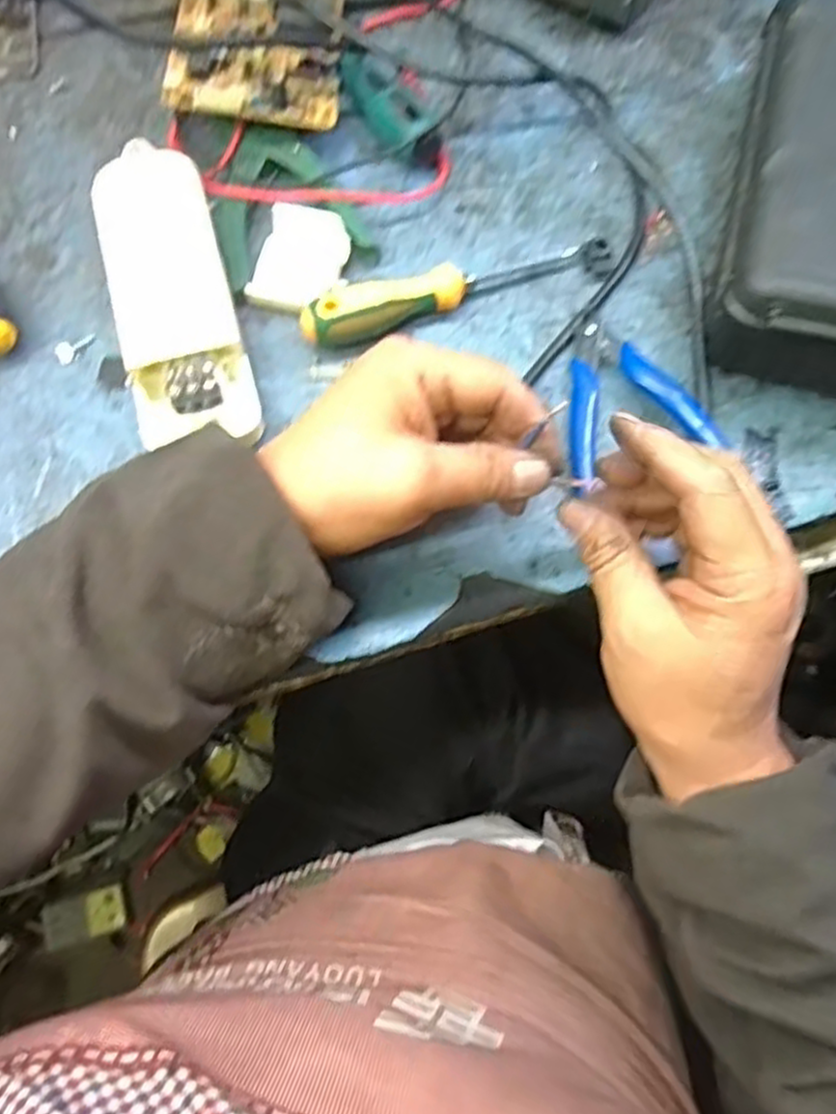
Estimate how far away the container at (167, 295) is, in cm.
40.6
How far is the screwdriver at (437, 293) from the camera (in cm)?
41.1
